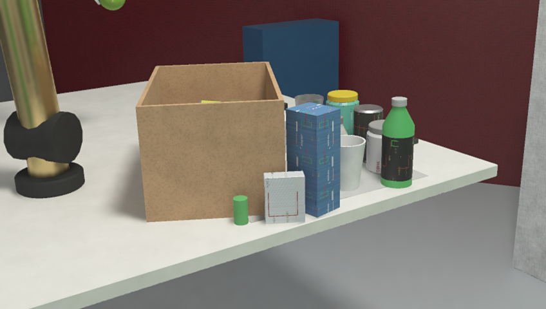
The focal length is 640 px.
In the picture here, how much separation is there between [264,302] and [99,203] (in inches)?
51.47

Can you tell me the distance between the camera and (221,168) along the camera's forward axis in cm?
116.9

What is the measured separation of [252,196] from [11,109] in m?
1.172

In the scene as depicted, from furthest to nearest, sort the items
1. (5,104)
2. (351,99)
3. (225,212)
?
(5,104)
(351,99)
(225,212)

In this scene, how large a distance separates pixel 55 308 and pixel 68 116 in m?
0.496

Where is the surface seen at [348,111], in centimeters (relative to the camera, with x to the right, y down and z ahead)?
(17.4, -10.0, 149.7)

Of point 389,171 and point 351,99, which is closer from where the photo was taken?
point 389,171

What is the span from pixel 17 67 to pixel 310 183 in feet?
1.988

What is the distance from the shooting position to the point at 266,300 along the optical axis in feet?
8.131

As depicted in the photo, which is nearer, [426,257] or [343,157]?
[343,157]

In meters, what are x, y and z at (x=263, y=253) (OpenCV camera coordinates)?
(-0.044, 0.439, 2.842)

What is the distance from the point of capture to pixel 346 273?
2.661 metres

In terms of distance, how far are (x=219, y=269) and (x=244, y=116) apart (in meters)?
1.681

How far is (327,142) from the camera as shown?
1161 mm

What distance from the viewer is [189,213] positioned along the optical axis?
119.2cm

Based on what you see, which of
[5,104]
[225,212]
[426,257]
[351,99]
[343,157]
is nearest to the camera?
[225,212]

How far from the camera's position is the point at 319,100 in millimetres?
1572

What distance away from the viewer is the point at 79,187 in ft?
4.453

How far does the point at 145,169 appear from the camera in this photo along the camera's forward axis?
1159 millimetres

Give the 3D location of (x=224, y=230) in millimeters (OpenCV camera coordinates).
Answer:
(-87, 135, 1151)

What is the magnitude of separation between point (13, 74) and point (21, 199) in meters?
0.256

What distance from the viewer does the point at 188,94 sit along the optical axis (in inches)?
59.01
